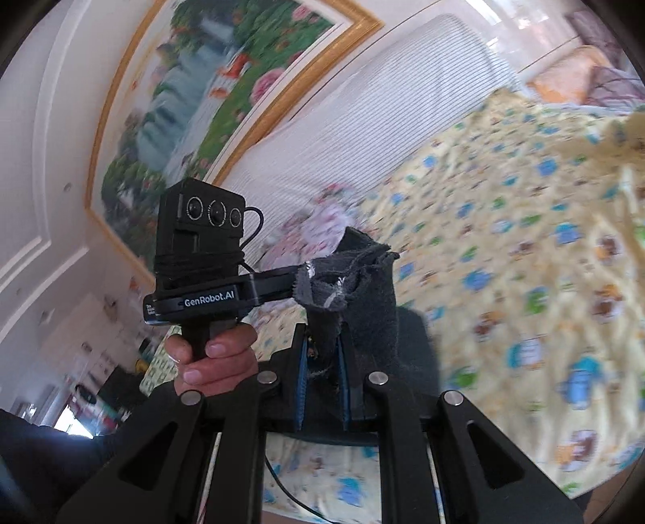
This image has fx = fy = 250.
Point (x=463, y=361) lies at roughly 0.170 m from the camera.
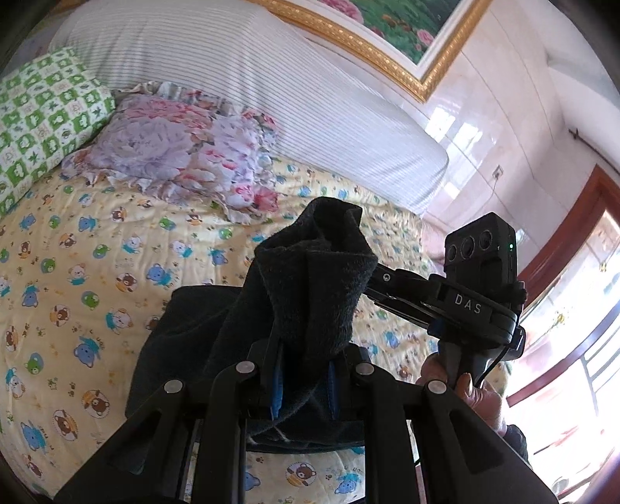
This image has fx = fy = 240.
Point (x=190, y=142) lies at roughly 0.374 m from the camera.
